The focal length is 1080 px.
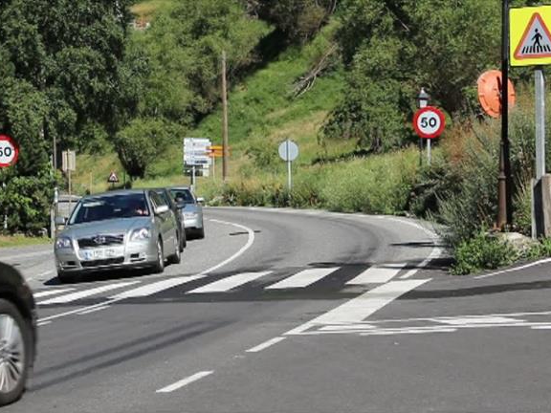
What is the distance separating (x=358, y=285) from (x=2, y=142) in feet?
53.1

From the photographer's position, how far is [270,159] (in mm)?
69751

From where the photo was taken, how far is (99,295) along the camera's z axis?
1698cm

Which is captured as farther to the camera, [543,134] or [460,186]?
[460,186]

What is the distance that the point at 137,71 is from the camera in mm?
52049

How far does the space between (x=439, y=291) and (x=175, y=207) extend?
10379 millimetres

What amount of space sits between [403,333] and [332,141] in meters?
58.3

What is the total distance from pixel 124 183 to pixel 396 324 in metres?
66.7

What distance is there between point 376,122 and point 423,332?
50.2 m

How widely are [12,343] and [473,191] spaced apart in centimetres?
1313

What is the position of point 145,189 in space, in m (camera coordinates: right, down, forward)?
(-2.64, -0.34, 22.02)

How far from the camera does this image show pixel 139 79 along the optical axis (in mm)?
51924

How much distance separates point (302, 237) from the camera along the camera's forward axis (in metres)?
28.8

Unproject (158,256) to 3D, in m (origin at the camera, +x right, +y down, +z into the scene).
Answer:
(-2.19, 0.94, 20.19)

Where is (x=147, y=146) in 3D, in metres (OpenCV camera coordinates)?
(-9.08, -4.25, 76.90)

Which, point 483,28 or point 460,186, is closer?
point 460,186

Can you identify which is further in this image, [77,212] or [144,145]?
[144,145]

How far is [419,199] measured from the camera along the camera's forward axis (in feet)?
119

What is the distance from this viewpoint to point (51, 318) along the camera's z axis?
13969 mm

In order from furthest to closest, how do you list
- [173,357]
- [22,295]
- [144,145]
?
[144,145] > [173,357] > [22,295]

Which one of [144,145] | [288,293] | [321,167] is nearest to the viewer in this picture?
[288,293]

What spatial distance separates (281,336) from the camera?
36.9ft

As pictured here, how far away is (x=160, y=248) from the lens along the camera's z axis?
20381 millimetres
